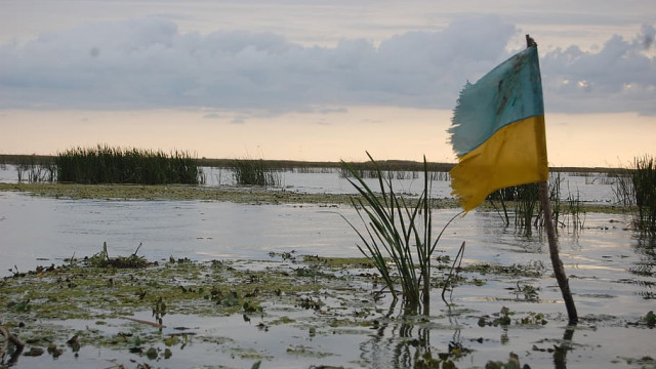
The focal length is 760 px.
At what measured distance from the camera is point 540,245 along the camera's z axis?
46.6ft

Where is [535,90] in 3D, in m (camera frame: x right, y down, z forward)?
(1.70, -0.77, 6.23)

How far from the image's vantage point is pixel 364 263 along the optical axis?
10883 mm

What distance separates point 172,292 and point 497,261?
5531 mm

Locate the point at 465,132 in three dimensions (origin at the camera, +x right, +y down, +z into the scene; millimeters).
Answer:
(1166, -438, 6418)

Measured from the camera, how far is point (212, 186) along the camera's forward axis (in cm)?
3553

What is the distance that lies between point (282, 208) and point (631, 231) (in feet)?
32.1

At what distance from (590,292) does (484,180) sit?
3334 millimetres

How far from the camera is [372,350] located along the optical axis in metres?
5.95

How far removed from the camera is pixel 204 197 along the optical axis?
86.9 ft

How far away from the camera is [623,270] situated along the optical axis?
35.8ft

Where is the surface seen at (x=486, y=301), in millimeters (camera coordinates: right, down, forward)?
(1689, 1252, 8094)

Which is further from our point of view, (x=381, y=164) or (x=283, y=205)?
(x=381, y=164)

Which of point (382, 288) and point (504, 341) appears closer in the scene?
point (504, 341)

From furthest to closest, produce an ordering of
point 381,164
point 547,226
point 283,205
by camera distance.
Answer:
point 381,164
point 283,205
point 547,226

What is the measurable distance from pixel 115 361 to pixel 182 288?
268 cm

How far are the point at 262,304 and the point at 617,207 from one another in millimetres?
20349

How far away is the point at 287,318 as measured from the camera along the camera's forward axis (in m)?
6.99

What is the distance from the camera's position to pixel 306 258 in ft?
37.7

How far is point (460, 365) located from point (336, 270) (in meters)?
4.92

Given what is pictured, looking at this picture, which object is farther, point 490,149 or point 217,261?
point 217,261

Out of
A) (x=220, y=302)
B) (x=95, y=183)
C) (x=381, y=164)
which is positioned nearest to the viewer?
(x=220, y=302)

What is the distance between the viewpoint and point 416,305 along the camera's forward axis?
7.48 m
